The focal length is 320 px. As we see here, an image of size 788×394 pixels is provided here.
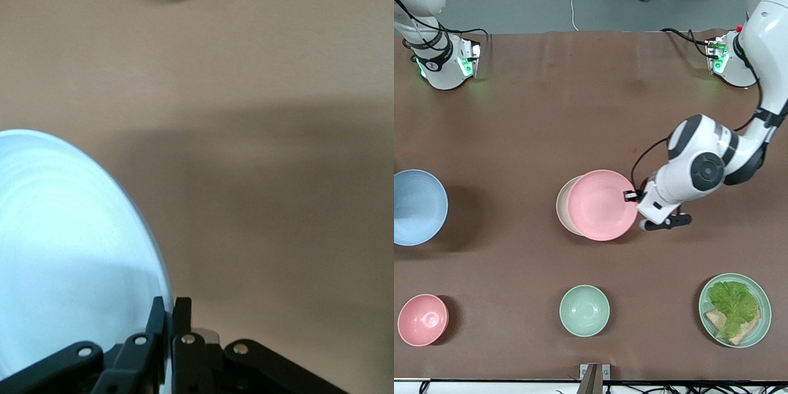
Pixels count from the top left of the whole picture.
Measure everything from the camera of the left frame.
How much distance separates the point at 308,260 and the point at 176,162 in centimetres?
17.6

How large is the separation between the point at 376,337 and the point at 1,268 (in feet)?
1.095

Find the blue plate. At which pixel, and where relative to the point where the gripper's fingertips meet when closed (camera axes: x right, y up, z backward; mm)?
(43, 263), offset (-82, 19, -29)

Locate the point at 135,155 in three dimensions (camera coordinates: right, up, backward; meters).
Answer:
(-0.075, 0.050, -0.385)

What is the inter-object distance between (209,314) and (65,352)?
30.8 centimetres

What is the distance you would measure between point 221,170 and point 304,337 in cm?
20.4

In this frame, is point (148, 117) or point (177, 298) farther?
point (148, 117)

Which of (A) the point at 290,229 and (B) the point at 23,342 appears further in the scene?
(A) the point at 290,229

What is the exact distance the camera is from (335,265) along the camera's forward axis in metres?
0.309

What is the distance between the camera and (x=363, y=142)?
269mm

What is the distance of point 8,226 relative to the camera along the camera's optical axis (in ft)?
0.638

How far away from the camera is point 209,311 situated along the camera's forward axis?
0.395 metres

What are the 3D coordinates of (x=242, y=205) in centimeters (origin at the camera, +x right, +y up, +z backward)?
(4.8, -0.9, -33.6)

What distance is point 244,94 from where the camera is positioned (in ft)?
0.997

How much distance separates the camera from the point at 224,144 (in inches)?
12.89

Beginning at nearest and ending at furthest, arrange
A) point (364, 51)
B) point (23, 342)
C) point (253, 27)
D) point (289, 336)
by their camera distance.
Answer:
1. point (23, 342)
2. point (364, 51)
3. point (253, 27)
4. point (289, 336)

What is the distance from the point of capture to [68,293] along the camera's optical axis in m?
0.189

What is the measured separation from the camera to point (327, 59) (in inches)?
10.38
